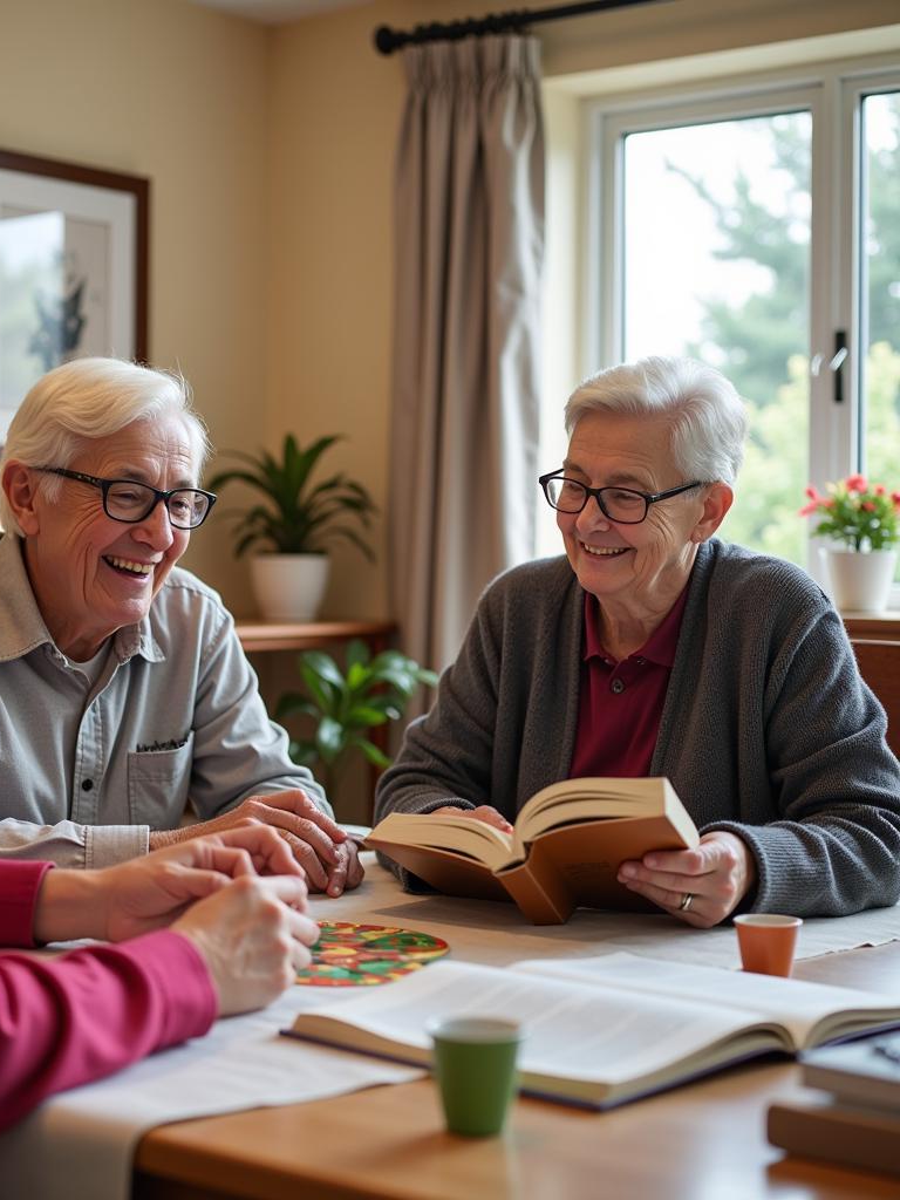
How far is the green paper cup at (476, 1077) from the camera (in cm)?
100.9
